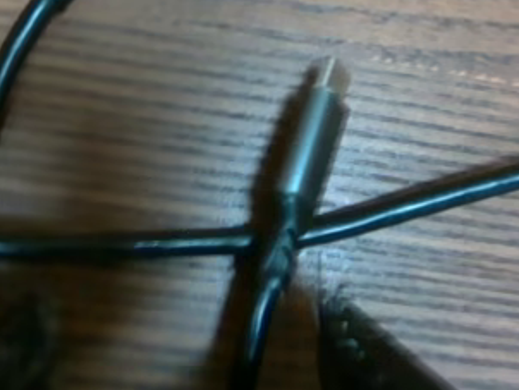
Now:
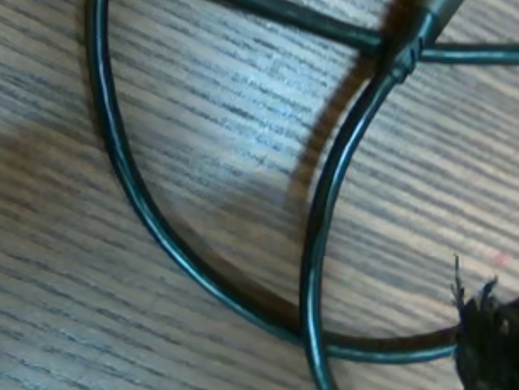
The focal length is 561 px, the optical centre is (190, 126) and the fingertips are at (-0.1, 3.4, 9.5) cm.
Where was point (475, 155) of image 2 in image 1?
[432, 338]
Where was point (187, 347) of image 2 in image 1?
out of view
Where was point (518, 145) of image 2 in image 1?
[482, 307]
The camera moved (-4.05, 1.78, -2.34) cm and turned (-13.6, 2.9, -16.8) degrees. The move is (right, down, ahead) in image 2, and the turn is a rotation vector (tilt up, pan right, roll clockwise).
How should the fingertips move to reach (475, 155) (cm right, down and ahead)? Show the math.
In image 1: (432, 338)
Lens distortion: small
Corrected for the turn = (432, 338) rotated by (13.6, -2.9, 16.8) degrees = (338, 246)
Disparity in x = 338 - 475 = -137 px
Pixels from centre = 338 - 190 = 148 px
Depth = (focal length * move right - pixels from centre * move ahead) / disparity = (561 * (-4.05) - 148 * (-2.34)) / (-137) = (-2272.05 - (-346.32)) / (-137) = -1925.73 / (-137) = 14.1 cm
Right of the camera = (x - centre x) * depth / focal length = (475 - 190) * 14.1 / 561 = 7.2 cm
Down from the camera = (y - centre y) * depth / focal length = (155 - 126) * 14.1 / 561 = 0.7 cm
Offset = (right, down, depth) - fingertips = (7.2, 0.7, 14.1) - (-0.1, 3.4, 9.5) = (7.3, -2.7, 4.6) cm
Between the fingers? no
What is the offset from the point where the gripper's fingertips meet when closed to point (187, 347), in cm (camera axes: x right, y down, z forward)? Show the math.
In image 1: out of view, so can't triangulate
Estimated depth ≈ 13.3 cm
Right of the camera = (x - centre x) * depth / focal length = (187 - 190) * 13.3 / 561 = -0.1 cm
Down from the camera = (y - centre y) * depth / focal length = (347 - 126) * 13.3 / 561 = 5.2 cm
Offset = (right, down, depth) - fingertips = (-0.1, 5.2, 13.3) - (-0.1, 3.4, 9.5) = (0.0, 1.8, 3.8) cm
Between the fingers? no
